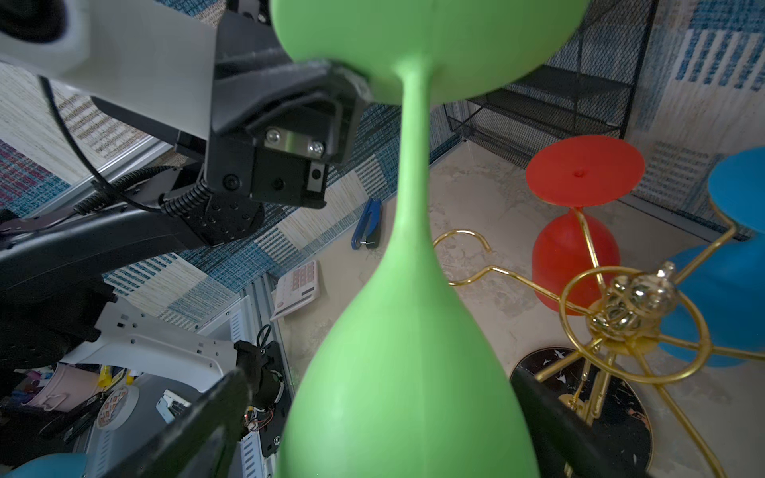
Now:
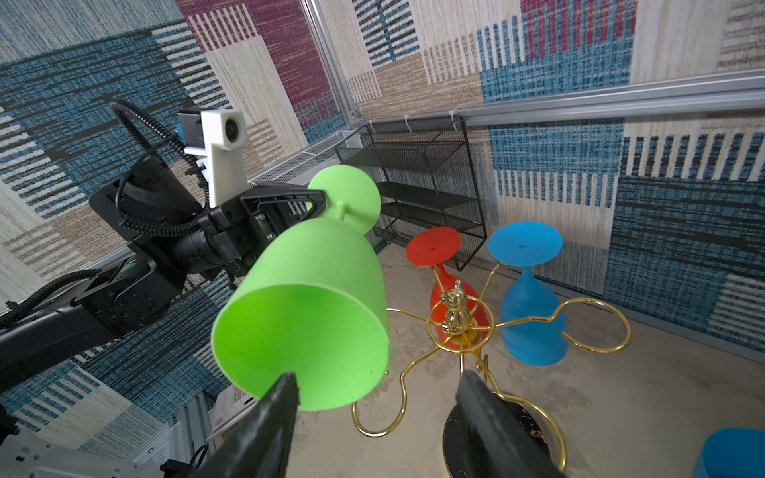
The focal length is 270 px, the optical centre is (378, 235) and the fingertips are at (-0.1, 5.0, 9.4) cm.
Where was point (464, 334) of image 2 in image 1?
[633, 341]
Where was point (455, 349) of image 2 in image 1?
[604, 354]
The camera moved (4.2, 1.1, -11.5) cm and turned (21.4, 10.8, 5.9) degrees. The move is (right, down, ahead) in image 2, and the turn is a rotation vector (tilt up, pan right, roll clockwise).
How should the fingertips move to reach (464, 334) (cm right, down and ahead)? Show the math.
Same point in image 1: (633, 341)
Lens distortion: small
Without the rotation = (633, 341) rotated by (-21.4, -10.8, -5.9) degrees = (605, 423)
Parallax in x = 605 - 464 = 141 px
Pixels from centre = 605 - 378 = 227 px
Depth = (focal length · move right - pixels from centre · move ahead) / parallax = (270 · 4.2 - 227 · (-11.5)) / 141 = (1134 - (-2610.5)) / 141 = 3744.5 / 141 = 26.6 cm
Right of the camera ≈ 8.5 cm
Down from the camera ≈ 9.0 cm
From the fingertips = (right, down, depth) - fingertips = (8.5, 9.0, 26.6) - (-0.1, 5.0, 9.4) = (8.6, 4.0, 17.2) cm
Between the fingers? no
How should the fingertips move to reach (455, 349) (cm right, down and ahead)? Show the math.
Same point in image 1: (604, 354)
Lens distortion: small
Without the rotation = (604, 354) rotated by (-21.4, -10.8, -5.9) degrees = (586, 446)
Parallax in x = 586 - 455 = 131 px
Pixels from centre = 586 - 378 = 208 px
Depth = (focal length · move right - pixels from centre · move ahead) / parallax = (270 · 4.2 - 208 · (-11.5)) / 131 = (1134 - (-2392)) / 131 = 3526 / 131 = 26.9 cm
Right of the camera ≈ 7.7 cm
Down from the camera ≈ 10.7 cm
From the fingertips = (right, down, depth) - fingertips = (7.7, 10.7, 26.9) - (-0.1, 5.0, 9.4) = (7.8, 5.7, 17.5) cm
Between the fingers? no
